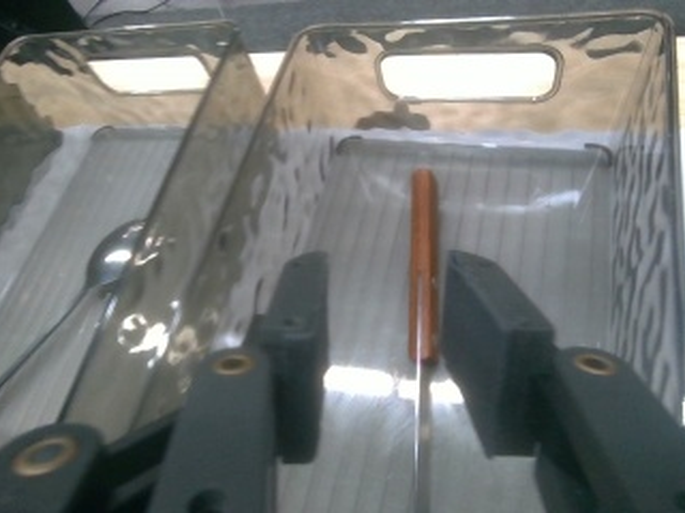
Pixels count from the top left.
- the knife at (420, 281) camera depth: 22.3 cm
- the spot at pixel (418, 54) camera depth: 21.9 cm
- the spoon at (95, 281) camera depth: 27.0 cm
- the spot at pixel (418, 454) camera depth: 19.2 cm
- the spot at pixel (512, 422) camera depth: 7.4 cm
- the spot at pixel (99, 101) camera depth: 31.8 cm
